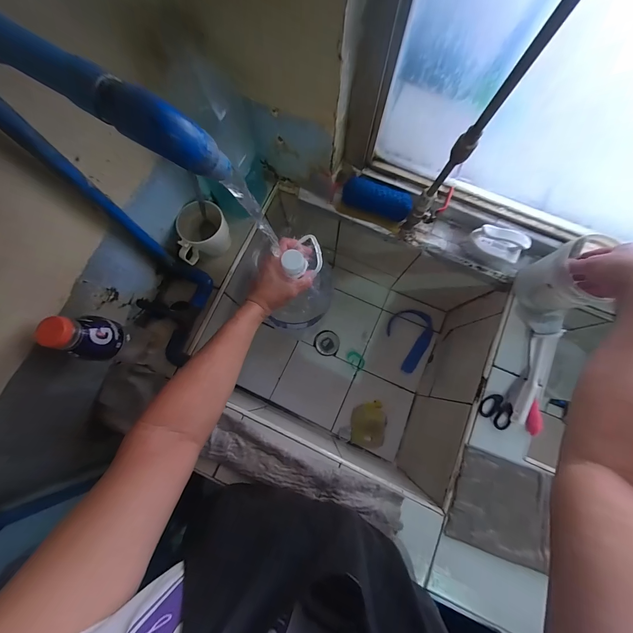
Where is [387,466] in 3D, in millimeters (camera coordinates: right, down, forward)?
(191, 400, 732)

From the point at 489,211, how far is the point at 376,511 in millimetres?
604

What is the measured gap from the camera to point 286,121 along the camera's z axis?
468mm

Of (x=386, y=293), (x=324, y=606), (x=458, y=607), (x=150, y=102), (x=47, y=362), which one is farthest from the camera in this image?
(x=386, y=293)

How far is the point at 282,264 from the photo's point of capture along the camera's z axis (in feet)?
1.594

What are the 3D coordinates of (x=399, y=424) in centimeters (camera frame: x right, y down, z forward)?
(23.7, 31.1, 78.7)

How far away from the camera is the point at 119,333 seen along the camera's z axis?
1.331ft

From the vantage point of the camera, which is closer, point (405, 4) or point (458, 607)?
point (405, 4)

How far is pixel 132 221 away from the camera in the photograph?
0.410 metres

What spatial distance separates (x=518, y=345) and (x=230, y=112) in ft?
2.176

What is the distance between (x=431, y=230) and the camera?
23.44 inches

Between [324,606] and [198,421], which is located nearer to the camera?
[324,606]

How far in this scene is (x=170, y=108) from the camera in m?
0.143

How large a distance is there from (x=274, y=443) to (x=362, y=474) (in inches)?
6.64

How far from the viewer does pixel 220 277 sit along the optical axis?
571 millimetres

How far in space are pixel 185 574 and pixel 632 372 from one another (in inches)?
18.66

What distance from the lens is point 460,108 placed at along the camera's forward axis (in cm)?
46.3

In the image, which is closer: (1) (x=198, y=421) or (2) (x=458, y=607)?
(1) (x=198, y=421)

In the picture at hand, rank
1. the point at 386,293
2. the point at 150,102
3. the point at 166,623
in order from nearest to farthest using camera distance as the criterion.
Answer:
the point at 150,102 → the point at 166,623 → the point at 386,293

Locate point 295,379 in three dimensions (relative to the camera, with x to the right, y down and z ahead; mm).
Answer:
(-64, 190, 831)

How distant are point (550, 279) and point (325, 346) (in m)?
0.558

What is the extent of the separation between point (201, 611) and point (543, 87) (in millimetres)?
921

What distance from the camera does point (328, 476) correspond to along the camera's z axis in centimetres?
48.1
